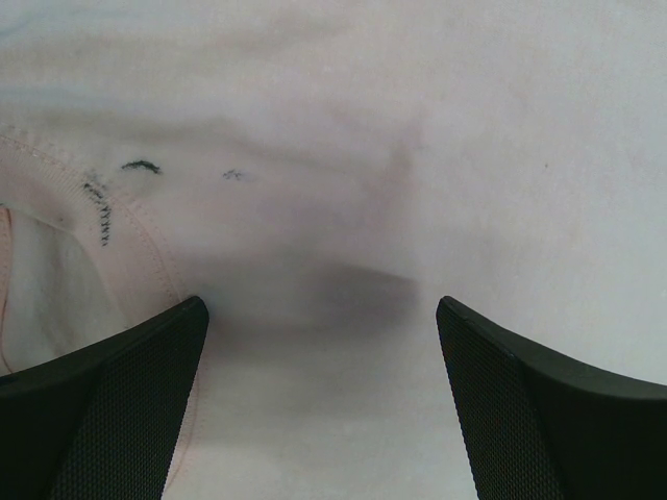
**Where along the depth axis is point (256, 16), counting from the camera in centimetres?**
13.6 centimeters

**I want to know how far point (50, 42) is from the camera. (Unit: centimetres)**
12.9 centimeters

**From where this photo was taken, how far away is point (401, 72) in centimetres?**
14.6 centimeters

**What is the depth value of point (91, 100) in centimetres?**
13.5 centimeters

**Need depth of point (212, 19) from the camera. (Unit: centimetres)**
13.5 centimeters

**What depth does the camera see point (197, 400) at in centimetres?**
16.1 centimeters

